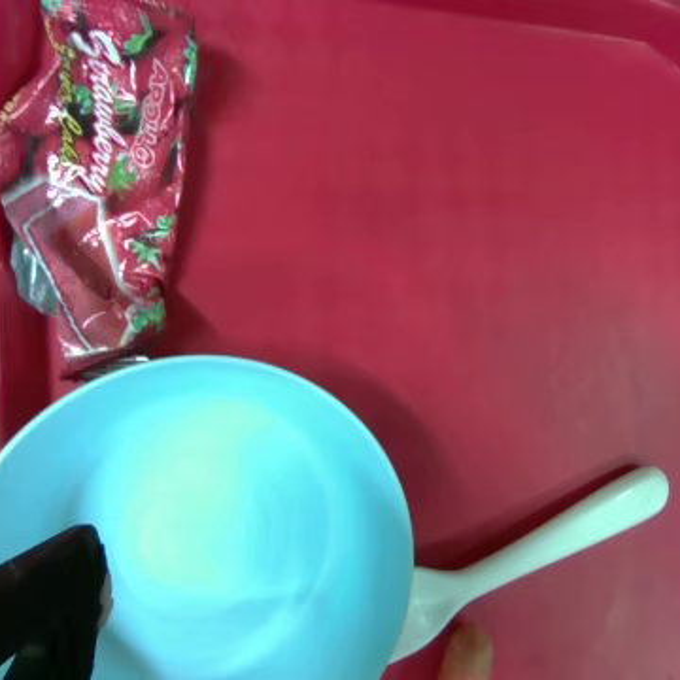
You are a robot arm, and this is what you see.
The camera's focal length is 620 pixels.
If a perception system reported the red candy wrapper's side relative to the gripper in the camera view with left and right swapped by a bug, which side would it report, right or left?
right
Suppose the image is cut in two down the middle and only the left piece is saved. Is the red candy wrapper in the saved piece?
yes
With 12 o'clock as straight ahead, which is closer to the direction of the pale blue bowl at x=225, y=473 for a viewer at the camera looking where it looks: 3 o'clock or 9 o'clock?
9 o'clock
